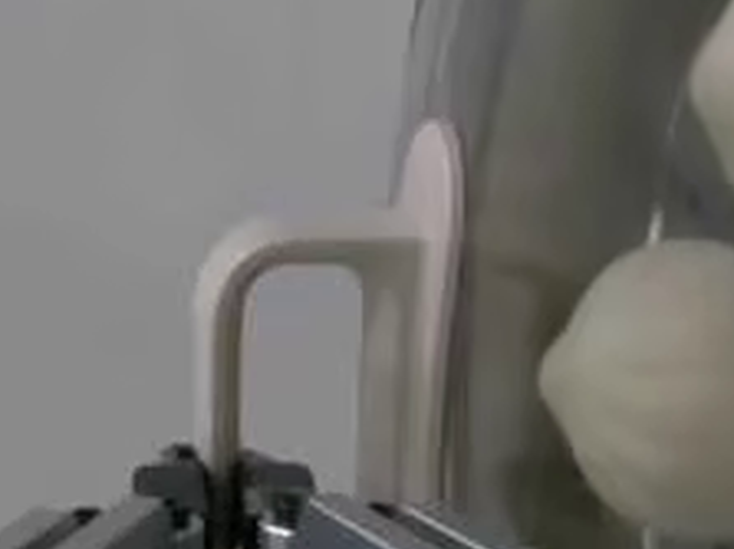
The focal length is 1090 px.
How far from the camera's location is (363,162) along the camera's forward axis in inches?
21.89

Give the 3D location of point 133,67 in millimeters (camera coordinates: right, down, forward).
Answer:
(-116, -103, 525)

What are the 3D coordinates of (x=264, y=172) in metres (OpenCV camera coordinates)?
(-0.053, -0.052, 0.550)

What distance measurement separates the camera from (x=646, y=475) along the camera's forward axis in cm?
29.4

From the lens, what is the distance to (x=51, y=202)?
53.2cm

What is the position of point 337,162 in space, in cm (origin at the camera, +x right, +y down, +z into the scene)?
(-1.7, -5.7, 55.4)

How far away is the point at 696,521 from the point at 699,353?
0.04 m

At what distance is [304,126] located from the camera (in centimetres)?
54.8

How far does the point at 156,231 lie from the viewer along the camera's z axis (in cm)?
54.6

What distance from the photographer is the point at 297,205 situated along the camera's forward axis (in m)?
0.56

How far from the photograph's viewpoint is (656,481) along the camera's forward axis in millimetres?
294

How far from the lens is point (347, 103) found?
0.55 meters

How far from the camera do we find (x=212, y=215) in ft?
1.80

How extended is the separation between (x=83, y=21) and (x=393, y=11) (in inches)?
5.99
